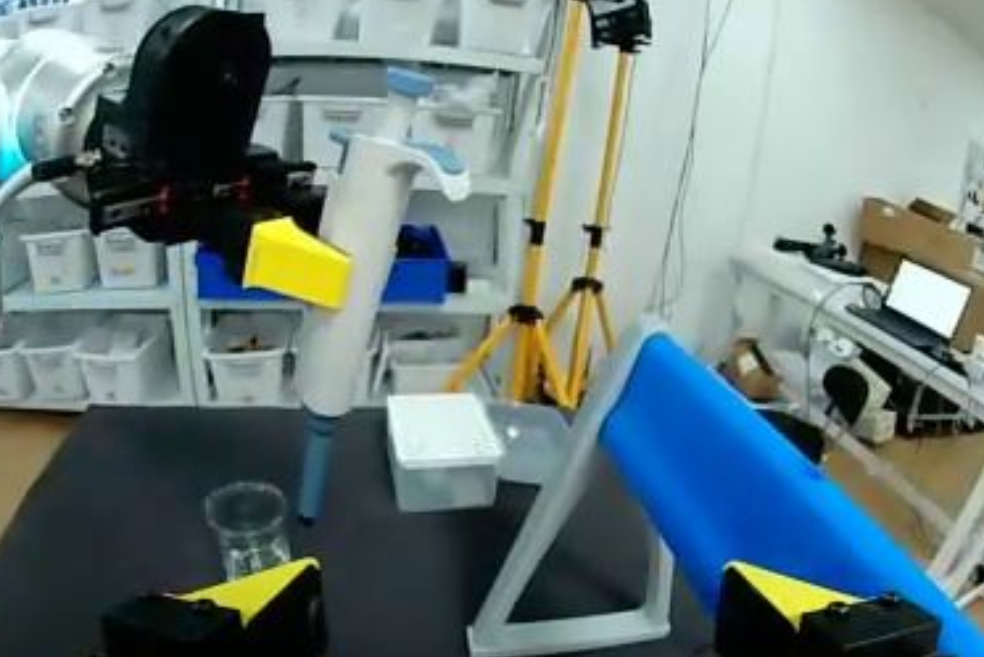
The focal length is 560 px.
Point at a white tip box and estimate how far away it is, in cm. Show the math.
Pixel: (449, 444)
Opposite edges: (389, 452), (505, 452)
Span in pixels = 505 - 389 = 116 px
Actual span ≈ 11.2 cm
Distance = focal length × actual span / span in pixels = 560 × 11.2 / 116 = 54.1 cm
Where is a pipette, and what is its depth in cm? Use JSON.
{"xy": [362, 262], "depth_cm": 19.7}
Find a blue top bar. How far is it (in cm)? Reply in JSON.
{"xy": [726, 473], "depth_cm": 21.1}
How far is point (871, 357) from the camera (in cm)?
267.4
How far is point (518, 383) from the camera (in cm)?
205.8
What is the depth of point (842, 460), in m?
2.317
